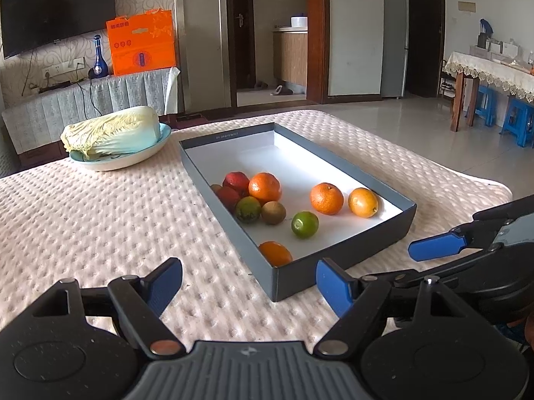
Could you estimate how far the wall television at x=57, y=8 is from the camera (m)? 1.32 m.
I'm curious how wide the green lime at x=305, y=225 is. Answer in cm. 3 cm.
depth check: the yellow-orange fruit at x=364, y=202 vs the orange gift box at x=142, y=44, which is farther The orange gift box.
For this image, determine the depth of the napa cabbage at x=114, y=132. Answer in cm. 46 cm.
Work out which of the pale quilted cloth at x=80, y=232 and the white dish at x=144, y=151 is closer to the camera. The pale quilted cloth.
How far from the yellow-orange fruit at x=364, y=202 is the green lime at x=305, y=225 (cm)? 8 cm.
